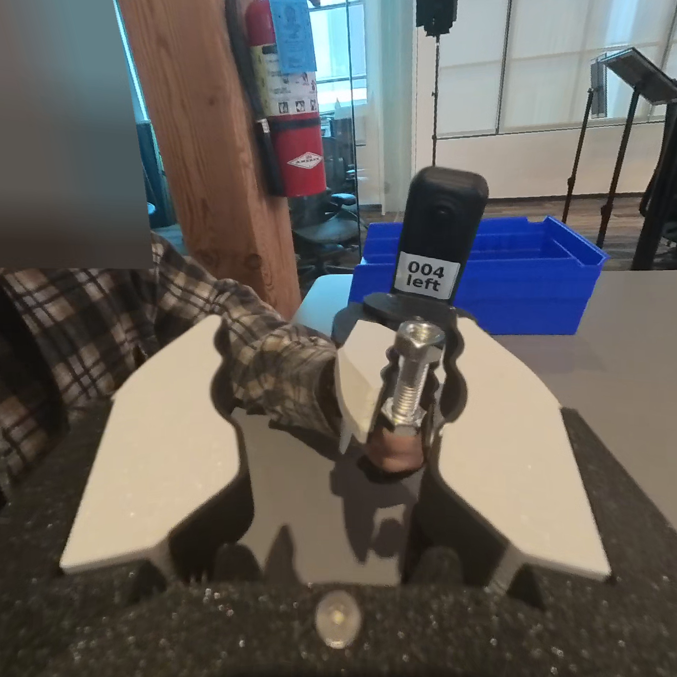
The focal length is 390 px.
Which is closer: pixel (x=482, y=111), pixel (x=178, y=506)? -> pixel (x=178, y=506)
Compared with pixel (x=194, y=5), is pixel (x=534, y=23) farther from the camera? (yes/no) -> Yes.
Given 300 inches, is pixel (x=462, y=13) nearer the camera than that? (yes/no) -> Yes.
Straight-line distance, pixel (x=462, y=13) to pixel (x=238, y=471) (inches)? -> 212.0
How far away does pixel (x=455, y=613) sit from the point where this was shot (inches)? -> 1.9
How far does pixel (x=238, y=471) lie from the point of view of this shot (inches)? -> 2.8
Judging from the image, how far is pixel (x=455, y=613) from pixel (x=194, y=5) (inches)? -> 31.9
